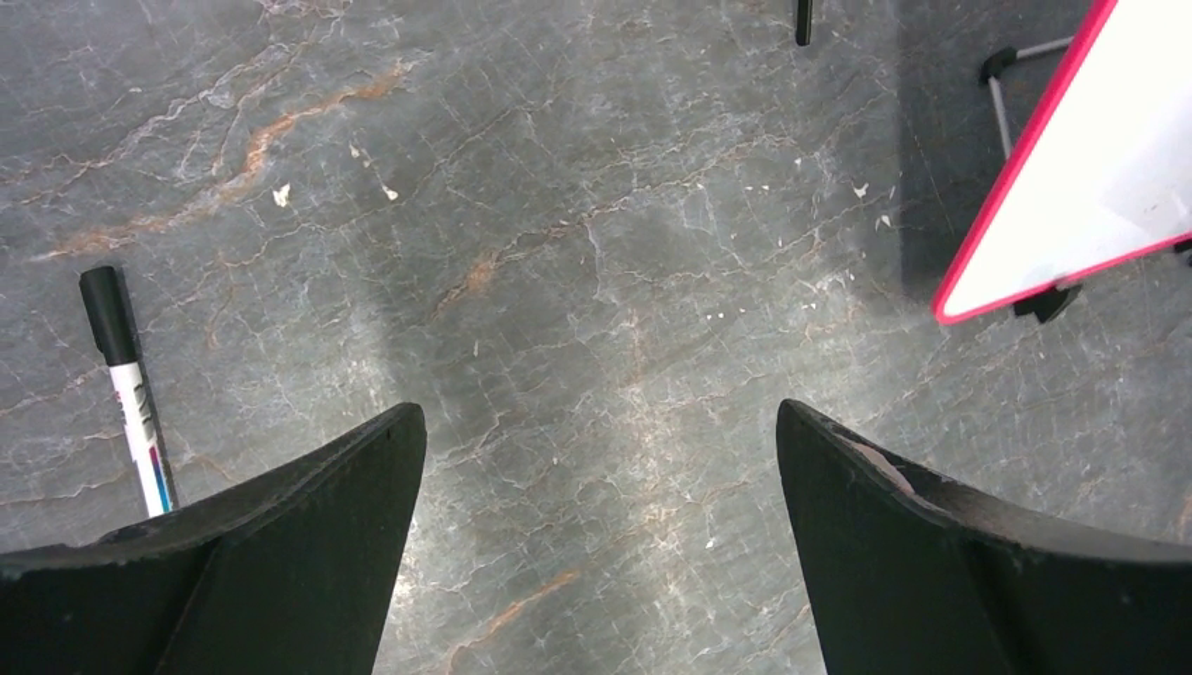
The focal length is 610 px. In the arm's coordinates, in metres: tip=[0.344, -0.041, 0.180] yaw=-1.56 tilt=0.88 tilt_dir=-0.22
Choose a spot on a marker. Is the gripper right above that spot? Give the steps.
Marker: at (97, 281)
Where the gripper would land: (515, 366)
Error right in the picture ~ -0.176 m
Error up in the picture ~ 0.042 m
Picture right, in the arm's axes = (cos(yaw), sin(yaw)) = (cos(-1.56), sin(-1.56)) = (0.011, -1.000)
Picture up, in the arm's axes = (-sin(yaw), cos(yaw)) = (1.000, 0.011)
Move = error right * picture right + error up * picture up = -0.176 * (0.011, -1.000) + 0.042 * (1.000, 0.011) = (0.040, 0.176) m
Target = tip + move = (0.344, -0.041) + (0.040, 0.176) = (0.384, 0.135) m
Distance to move = sqrt(0.040**2 + 0.176**2) = 0.180 m
Lined up (within 0.02 m)? 0.180 >= 0.02, so no
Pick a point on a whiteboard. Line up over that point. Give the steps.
Whiteboard: at (1085, 207)
Where the gripper would land: (515, 366)
Error right in the picture ~ 0.300 m
Error up in the picture ~ 0.081 m
Picture right, in the arm's axes = (cos(yaw), sin(yaw)) = (cos(-1.56), sin(-1.56)) = (0.011, -1.000)
Picture up, in the arm's axes = (-sin(yaw), cos(yaw)) = (1.000, 0.011)
Move = error right * picture right + error up * picture up = 0.300 * (0.011, -1.000) + 0.081 * (1.000, 0.011) = (0.084, -0.299) m
Target = tip + move = (0.344, -0.041) + (0.084, -0.299) = (0.428, -0.340) m
Distance to move = sqrt(0.084**2 + (-0.299)**2) = 0.311 m
Already lined up (within 0.02 m)? 0.311 >= 0.02, so no
